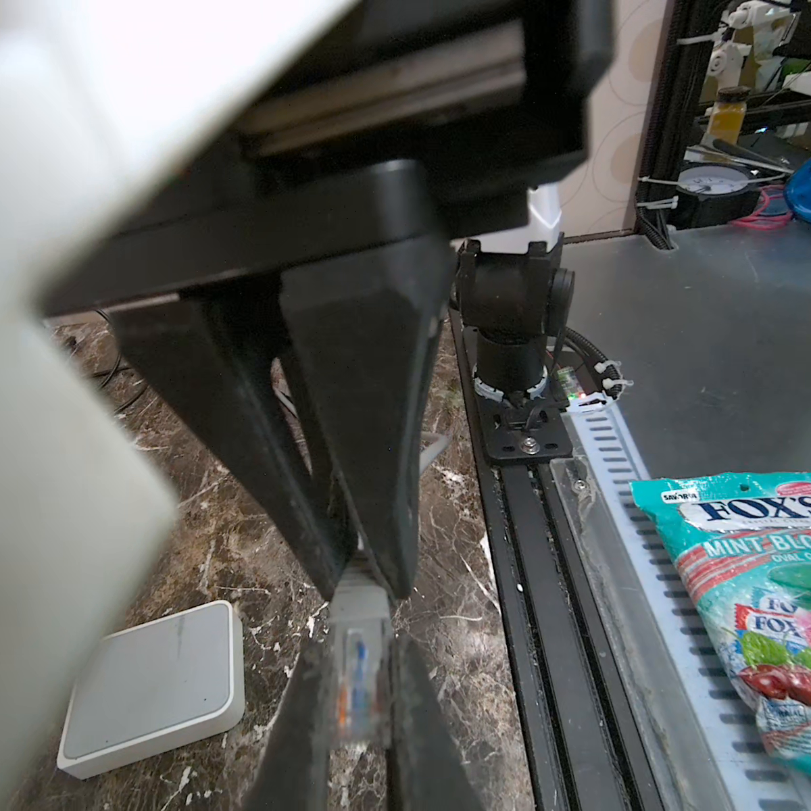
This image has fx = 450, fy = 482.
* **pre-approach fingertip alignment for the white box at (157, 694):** 0.119 m to the left, 0.185 m down
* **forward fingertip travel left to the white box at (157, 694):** 0.114 m
